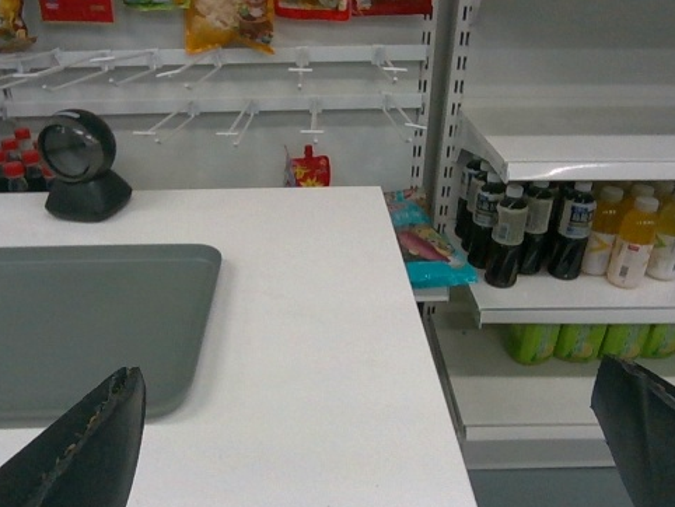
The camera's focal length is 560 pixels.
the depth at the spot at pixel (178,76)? 114.1 centimetres
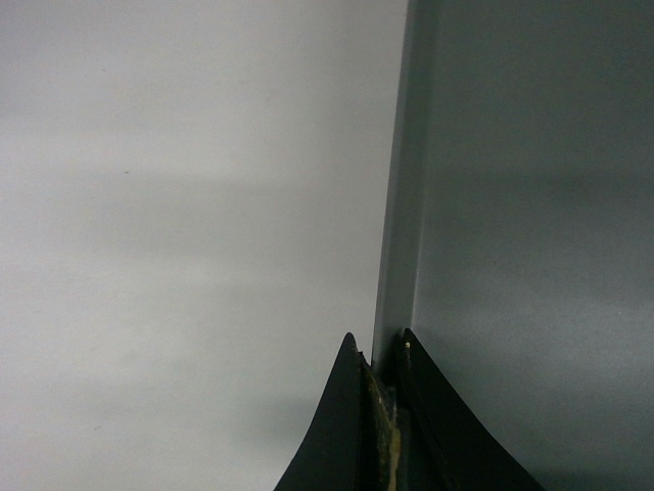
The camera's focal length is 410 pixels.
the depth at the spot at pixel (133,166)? 18.6 centimetres
